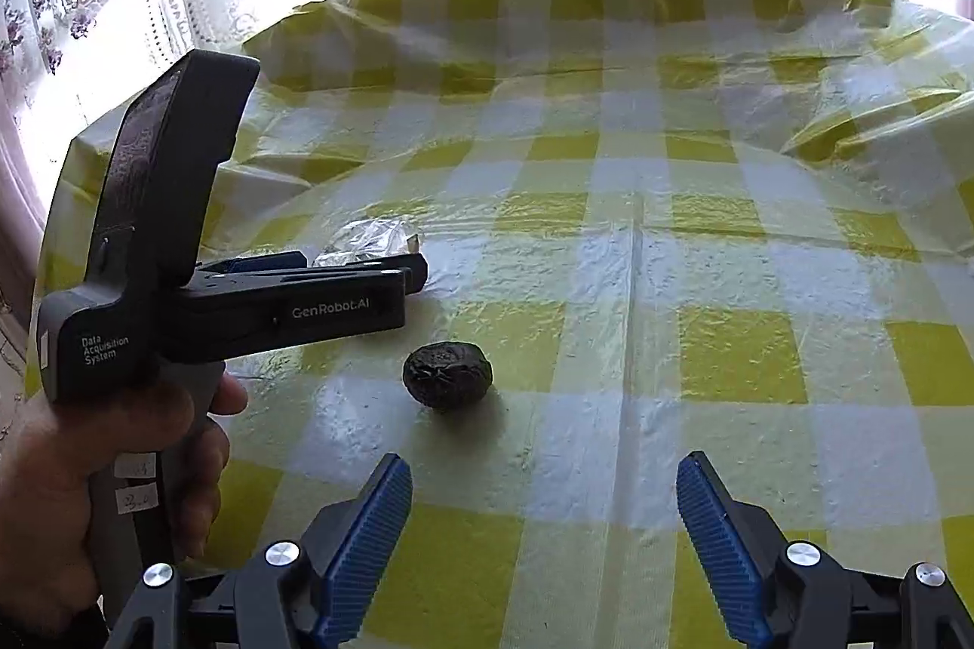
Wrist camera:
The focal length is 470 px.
Question: Ranking the yellow-checked plastic table cover and the dark wrinkled round fruit by distance from the camera, which comes out farther? Format: JSON
Answer: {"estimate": "yellow-checked plastic table cover"}

Question: To grasp the dark wrinkled round fruit, what opening width is needed? I need it in cm. Format: JSON
Answer: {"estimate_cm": 3.6}

